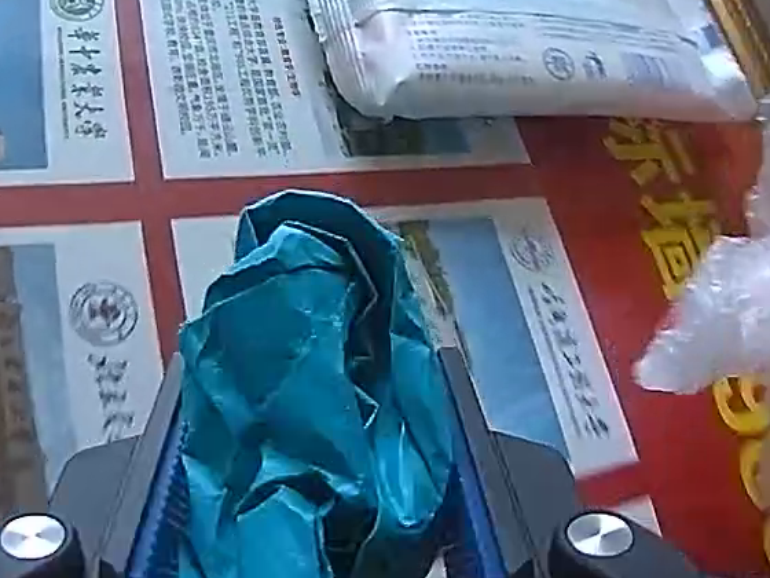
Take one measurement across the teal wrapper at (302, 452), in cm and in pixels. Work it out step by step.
True span: about 3.2 cm
Opposite edges: (183, 452), (457, 452)
Span in pixels = 457 - 183 = 274 px
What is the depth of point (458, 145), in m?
0.214
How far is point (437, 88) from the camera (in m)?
0.200
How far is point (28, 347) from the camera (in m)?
0.155
